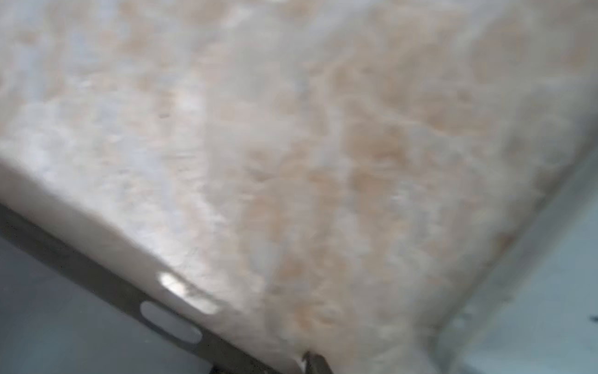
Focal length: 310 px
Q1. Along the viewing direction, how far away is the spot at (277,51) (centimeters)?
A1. 7.5 cm

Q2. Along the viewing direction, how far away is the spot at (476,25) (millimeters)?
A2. 76 mm

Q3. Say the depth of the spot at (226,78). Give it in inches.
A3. 3.0 in

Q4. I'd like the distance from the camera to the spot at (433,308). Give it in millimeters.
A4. 93 mm

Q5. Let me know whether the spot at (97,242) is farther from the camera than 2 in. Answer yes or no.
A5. yes

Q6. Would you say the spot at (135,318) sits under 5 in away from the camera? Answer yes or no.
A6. yes

